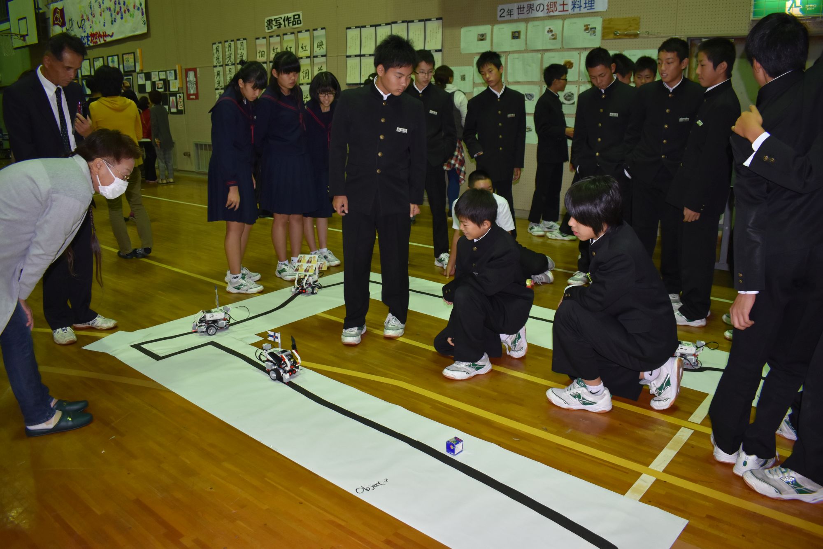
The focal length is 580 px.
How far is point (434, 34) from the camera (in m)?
7.59
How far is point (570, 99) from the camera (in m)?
6.64
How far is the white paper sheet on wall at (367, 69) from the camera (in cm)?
835.2
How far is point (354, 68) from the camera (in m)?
8.55
